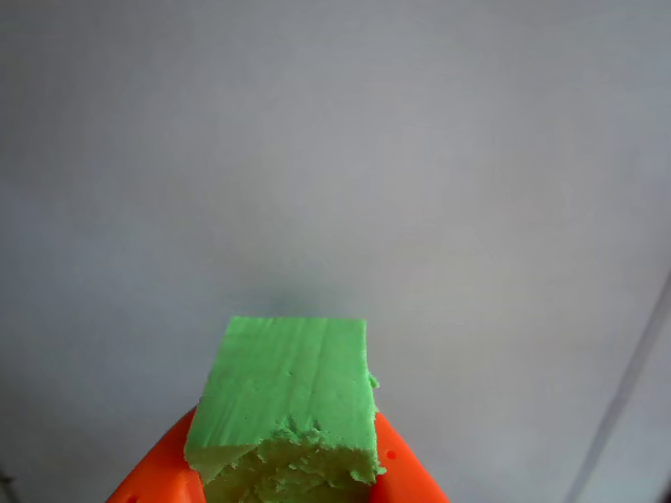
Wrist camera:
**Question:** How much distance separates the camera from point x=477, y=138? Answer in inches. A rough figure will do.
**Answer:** 4 in.

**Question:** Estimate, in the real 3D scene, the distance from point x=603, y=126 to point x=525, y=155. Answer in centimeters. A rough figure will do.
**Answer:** 2 cm.

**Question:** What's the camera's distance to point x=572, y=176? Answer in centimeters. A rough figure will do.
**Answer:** 11 cm.

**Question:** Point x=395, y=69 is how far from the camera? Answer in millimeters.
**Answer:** 103 mm.

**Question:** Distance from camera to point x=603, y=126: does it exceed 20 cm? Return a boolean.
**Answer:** False

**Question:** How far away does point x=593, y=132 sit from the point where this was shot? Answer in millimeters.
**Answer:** 108 mm.

